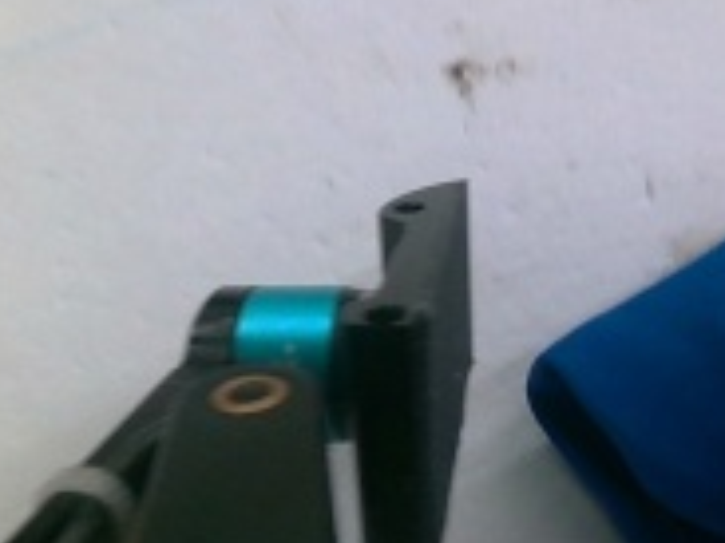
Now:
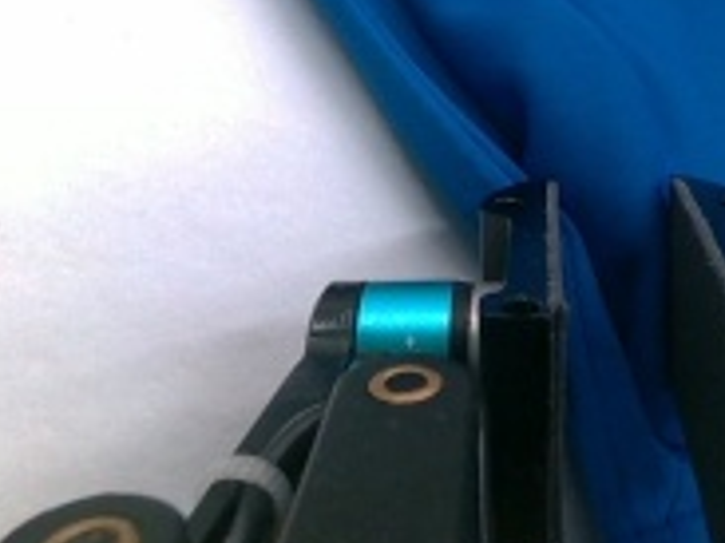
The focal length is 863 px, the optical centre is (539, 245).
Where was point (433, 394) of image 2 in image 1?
on the gripper
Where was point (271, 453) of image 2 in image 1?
on the gripper
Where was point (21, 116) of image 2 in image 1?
out of view
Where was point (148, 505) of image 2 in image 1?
on the gripper
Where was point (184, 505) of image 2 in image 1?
on the gripper
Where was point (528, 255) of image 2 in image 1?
on the gripper
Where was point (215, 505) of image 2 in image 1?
on the gripper
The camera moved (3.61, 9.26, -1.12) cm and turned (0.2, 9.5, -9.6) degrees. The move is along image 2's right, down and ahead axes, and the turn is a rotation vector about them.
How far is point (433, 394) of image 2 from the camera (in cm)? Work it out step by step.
In image 1: it moves with the camera, so can't triangulate
Depth: about 7.0 cm
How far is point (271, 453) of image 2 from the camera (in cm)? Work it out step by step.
In image 1: it moves with the camera, so can't triangulate
Depth: about 6.8 cm
